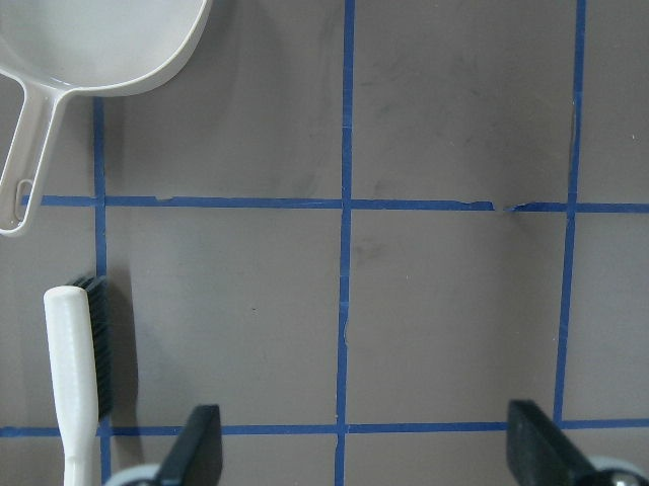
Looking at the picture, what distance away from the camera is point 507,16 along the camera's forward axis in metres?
0.467

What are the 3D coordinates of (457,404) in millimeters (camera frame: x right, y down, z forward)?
(137, 177, 503)

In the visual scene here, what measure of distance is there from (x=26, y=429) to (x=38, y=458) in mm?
32

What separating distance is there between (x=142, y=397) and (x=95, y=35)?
0.361m

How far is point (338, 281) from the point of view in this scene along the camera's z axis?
0.483 meters

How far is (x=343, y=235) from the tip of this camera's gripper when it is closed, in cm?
32.5

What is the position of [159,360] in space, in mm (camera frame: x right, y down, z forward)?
(-175, 124, 480)

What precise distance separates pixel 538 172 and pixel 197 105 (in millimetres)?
352

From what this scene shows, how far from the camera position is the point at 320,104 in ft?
1.524

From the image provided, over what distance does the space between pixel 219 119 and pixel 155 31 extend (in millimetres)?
102

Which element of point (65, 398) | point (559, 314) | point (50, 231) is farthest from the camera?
point (559, 314)

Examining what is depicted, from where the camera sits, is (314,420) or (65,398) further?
(314,420)

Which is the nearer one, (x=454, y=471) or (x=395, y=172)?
(x=395, y=172)

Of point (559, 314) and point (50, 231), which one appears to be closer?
point (50, 231)

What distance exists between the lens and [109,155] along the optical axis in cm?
45.8

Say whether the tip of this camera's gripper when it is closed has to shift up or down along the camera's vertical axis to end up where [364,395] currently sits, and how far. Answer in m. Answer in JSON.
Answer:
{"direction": "down", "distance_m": 0.105}

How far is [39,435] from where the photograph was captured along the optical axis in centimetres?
47.9

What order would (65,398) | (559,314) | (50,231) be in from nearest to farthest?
(65,398) → (50,231) → (559,314)

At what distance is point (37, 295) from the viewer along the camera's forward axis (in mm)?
466

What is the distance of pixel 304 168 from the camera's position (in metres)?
0.470

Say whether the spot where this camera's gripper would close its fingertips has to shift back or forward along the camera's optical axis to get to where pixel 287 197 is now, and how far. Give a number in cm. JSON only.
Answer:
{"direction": "forward", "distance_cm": 31.2}

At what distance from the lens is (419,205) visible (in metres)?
0.480

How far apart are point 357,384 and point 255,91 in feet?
1.041

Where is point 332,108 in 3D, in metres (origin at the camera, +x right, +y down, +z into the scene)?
(0.001, -0.130, 0.466)

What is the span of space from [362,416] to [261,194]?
257 mm

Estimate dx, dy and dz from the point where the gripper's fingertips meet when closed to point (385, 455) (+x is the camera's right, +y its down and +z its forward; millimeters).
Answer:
(49, 172, 344)

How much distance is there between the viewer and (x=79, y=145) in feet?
1.494
